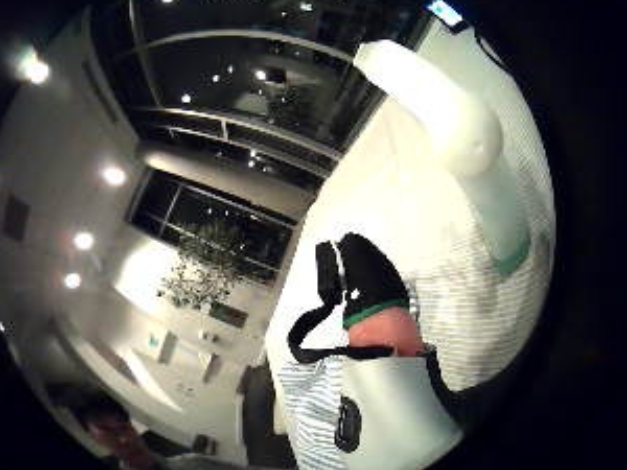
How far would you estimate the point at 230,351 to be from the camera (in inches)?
96.57

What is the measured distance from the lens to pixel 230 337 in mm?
2503

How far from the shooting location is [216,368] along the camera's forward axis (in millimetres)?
2277

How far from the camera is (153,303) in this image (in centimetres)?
205.7

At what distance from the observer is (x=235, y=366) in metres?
2.422

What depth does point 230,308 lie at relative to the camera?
2.585m

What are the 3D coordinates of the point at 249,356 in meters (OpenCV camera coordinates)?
(-1.118, 2.422, 2.556)

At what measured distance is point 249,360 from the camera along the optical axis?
8.333 ft

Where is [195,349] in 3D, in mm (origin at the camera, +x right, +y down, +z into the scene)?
(-2247, 2444, 2291)

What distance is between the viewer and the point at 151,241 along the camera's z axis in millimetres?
2255

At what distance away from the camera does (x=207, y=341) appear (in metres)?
2.329

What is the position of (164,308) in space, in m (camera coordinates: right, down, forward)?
(-2.805, 1.521, 2.128)
